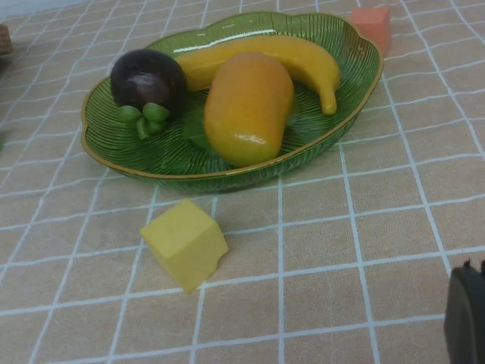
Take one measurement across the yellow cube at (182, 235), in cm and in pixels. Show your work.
Real size ≈ 4.7 cm
Edge pixels: (165, 211), (211, 274)
Size in pixels = √((211 − 165)² + (274 − 211)²) = 78 px
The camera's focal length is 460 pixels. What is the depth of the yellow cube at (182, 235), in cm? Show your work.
Depth = focal length × real size ÷ size in pixels = 460 × 4.7 ÷ 78 = 27.7 cm
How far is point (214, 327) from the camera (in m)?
0.256
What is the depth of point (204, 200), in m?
0.334
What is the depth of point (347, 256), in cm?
27.6
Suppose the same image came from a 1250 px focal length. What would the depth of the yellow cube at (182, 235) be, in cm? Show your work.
Depth = focal length × real size ÷ size in pixels = 1250 × 4.7 ÷ 78 = 75.3 cm
